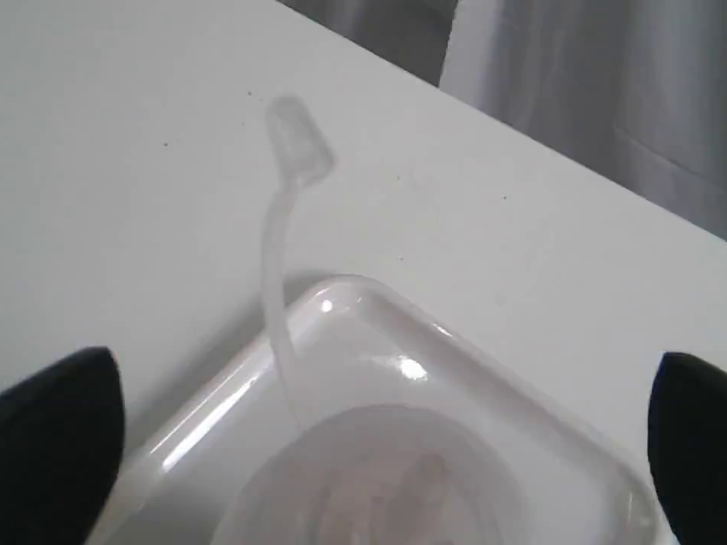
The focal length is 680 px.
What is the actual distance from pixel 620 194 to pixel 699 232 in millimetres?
51

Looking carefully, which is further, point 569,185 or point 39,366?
point 569,185

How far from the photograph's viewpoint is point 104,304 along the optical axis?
1.048ft

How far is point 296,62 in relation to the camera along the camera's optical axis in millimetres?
444

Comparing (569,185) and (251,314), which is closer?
(251,314)

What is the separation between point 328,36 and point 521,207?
7.28 inches

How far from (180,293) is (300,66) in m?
0.19

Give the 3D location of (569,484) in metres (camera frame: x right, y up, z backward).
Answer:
(0.090, -0.093, -0.298)

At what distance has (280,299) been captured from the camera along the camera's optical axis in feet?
1.09

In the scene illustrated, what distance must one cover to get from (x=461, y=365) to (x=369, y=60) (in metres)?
0.23

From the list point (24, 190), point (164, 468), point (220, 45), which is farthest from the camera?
point (220, 45)

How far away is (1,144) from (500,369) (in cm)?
28.7

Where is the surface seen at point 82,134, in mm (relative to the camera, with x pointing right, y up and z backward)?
(-156, 77, -381)

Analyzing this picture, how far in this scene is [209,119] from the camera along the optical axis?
1.314 feet

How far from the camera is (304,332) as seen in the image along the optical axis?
32.3cm

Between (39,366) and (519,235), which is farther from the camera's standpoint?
(519,235)

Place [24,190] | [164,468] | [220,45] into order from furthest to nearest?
[220,45]
[24,190]
[164,468]

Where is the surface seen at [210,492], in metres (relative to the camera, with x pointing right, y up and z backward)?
(-0.061, -0.088, -0.275)

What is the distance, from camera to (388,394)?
1.017 ft

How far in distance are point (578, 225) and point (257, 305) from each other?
7.57 inches

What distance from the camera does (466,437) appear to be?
0.30 meters

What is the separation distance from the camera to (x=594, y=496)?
0.30 metres

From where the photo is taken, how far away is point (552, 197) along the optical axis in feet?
1.32
